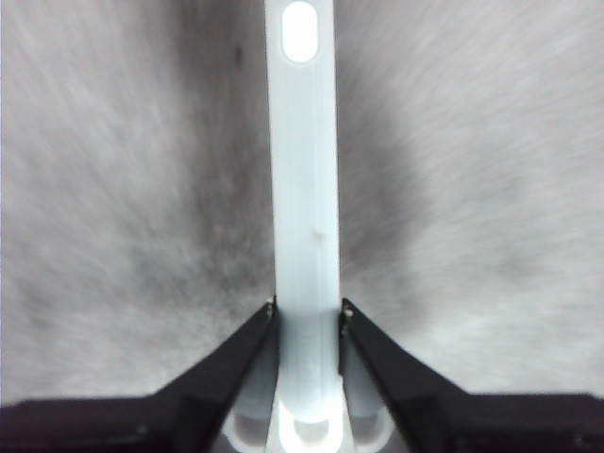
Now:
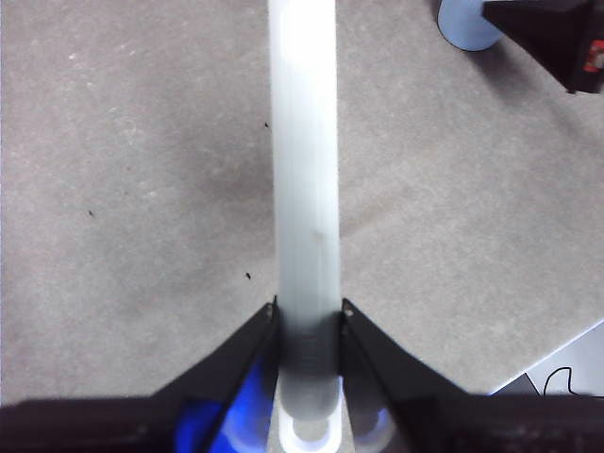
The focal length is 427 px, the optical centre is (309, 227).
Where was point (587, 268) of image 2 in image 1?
out of view
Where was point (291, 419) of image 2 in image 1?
moved
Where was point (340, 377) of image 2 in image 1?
moved
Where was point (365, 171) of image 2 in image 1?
[436, 205]
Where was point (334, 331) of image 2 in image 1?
moved
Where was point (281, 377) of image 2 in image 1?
moved
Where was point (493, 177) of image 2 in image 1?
out of view
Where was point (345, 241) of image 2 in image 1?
hidden
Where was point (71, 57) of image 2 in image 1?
out of view
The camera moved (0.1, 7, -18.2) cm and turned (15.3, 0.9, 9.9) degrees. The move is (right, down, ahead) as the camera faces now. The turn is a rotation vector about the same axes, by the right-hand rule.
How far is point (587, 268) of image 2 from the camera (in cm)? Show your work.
Match in image 1: out of view, so can't triangulate
Estimated depth ≈ 32.5 cm
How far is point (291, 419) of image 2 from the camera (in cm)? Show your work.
Match in image 1: it moved, so can't triangulate
Estimated depth ≈ 12.1 cm
